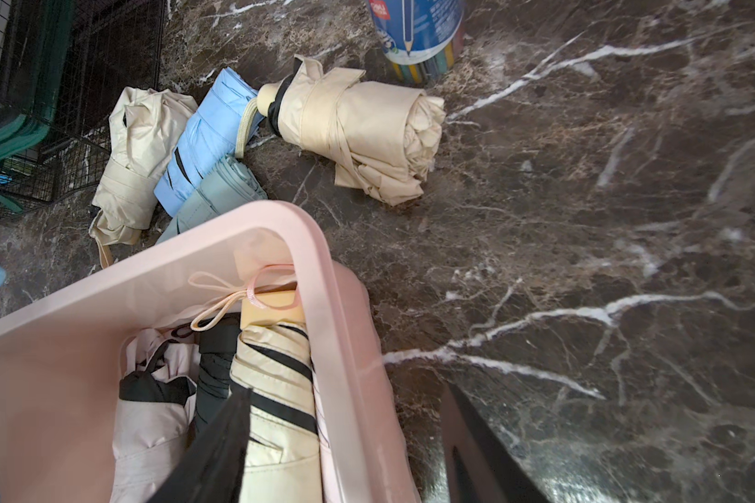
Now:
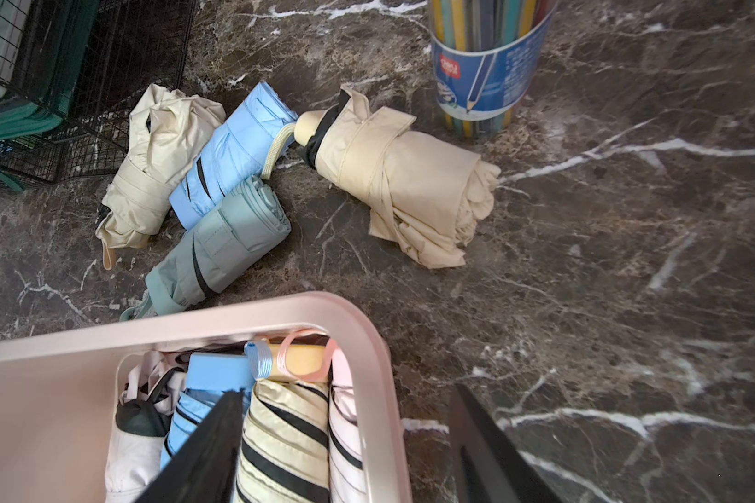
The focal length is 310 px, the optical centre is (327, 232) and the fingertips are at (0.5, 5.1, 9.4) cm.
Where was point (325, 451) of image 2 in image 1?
[309, 383]
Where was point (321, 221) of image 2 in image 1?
[294, 187]
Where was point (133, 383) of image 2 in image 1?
[131, 357]
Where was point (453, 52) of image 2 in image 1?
out of view
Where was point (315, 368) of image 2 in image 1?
[289, 302]
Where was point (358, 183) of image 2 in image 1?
[318, 137]
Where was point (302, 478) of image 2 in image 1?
[287, 405]
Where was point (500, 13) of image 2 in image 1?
out of view
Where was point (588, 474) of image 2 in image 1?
[562, 370]
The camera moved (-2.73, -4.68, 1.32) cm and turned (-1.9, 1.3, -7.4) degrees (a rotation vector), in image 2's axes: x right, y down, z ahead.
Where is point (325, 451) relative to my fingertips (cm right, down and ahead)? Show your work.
Same point in image 1: (309, 383)
Lens distortion: small
With the camera's turn undone = (309, 383) rotated by (1.9, -1.3, 7.4) degrees = (284, 367)
Shift in y = 367 - 451 = -84 px
Pixels from centre = 367 - 232 = 135 px
Depth = (focal length * move down - pixels from centre * move ahead) / shift = (310 * (-4.68) - 135 * 1.32) / (-84) = (-1450.8 - 178.2) / (-84) = -1629 / (-84) = 19.4 cm
Right of the camera ~ -0.1 cm
Down from the camera ~ 12.8 cm
From the fingertips = (right, down, depth) - fingertips = (-0.1, 12.8, 19.4) - (0.5, 5.1, 9.4) = (-0.6, 7.7, 10.0) cm
If I closed now, would that point be between the fingertips? no
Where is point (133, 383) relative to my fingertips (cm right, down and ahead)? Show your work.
Same point in image 1: (131, 357)
Lens distortion: small
With the camera's turn undone = (131, 357) rotated by (1.9, -1.3, 7.4) degrees = (109, 320)
Shift in y = 320 - 383 = -63 px
Pixels from centre = 320 - 232 = 88 px
Depth = (focal length * move down - pixels from centre * move ahead) / shift = (310 * (-4.68) - 88 * 1.32) / (-63) = (-1450.8 - 116.16) / (-63) = -1566.96 / (-63) = 24.9 cm
Right of the camera ~ -15.6 cm
Down from the camera ~ 11.3 cm
From the fingertips = (right, down, depth) - fingertips = (-15.6, 11.3, 24.9) - (0.5, 5.1, 9.4) = (-16.1, 6.2, 15.5) cm
If I closed now, would that point be between the fingertips? no
